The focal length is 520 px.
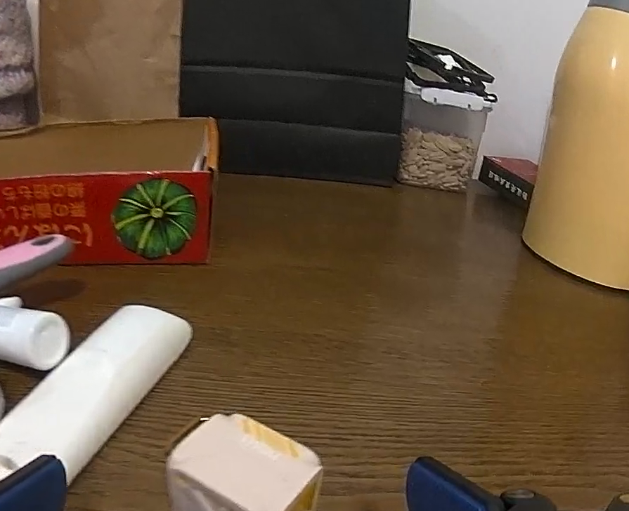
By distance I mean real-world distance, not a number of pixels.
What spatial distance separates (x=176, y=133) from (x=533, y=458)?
1.521ft

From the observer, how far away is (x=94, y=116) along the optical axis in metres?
0.616

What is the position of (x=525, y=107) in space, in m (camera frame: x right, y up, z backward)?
(0.311, 0.224, -0.703)

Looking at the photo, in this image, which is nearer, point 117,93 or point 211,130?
point 211,130

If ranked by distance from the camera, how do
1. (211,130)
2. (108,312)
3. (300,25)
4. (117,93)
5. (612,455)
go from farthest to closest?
(117,93) → (300,25) → (211,130) → (108,312) → (612,455)

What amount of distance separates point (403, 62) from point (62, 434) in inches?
20.55

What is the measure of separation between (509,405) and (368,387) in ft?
0.263

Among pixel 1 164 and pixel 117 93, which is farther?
pixel 117 93

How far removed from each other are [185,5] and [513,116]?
46.8 centimetres

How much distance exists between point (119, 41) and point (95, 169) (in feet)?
0.598

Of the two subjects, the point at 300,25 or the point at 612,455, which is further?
the point at 300,25

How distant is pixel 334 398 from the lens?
9.93 inches

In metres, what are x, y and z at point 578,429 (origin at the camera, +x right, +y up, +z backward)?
(0.148, -0.088, -0.249)

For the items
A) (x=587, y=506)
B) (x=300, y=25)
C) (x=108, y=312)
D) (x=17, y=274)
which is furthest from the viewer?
(x=300, y=25)

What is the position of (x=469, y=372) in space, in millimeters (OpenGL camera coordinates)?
(91, -64, -288)

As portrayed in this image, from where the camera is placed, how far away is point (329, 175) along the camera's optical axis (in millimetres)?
612

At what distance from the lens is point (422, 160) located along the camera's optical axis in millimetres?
624

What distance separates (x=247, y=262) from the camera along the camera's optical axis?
0.384 metres

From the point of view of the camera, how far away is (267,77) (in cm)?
56.9

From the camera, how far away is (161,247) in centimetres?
35.6

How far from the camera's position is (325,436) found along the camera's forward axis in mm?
226

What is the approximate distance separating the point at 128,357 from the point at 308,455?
0.368ft

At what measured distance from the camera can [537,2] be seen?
639 millimetres
